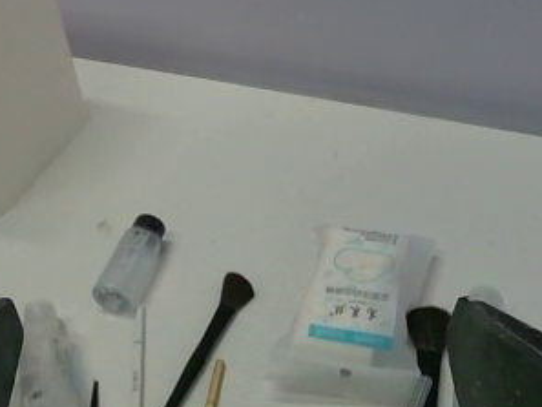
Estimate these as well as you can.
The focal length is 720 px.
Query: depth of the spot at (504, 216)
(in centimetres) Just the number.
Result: 65.7
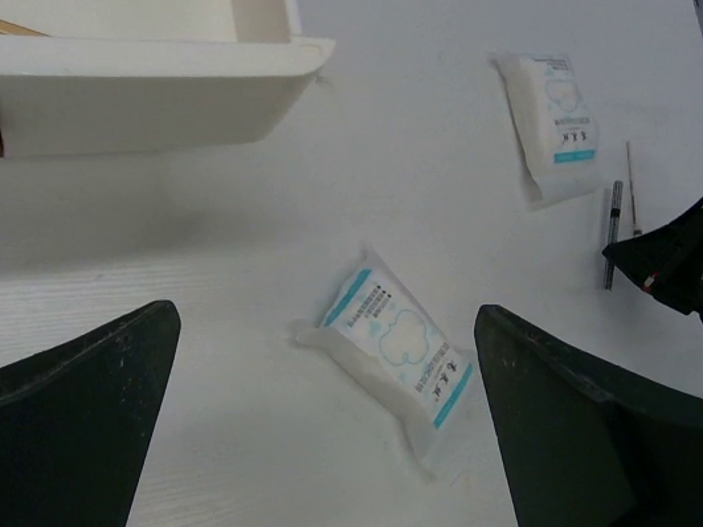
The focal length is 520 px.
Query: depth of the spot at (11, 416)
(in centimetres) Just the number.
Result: 7.6
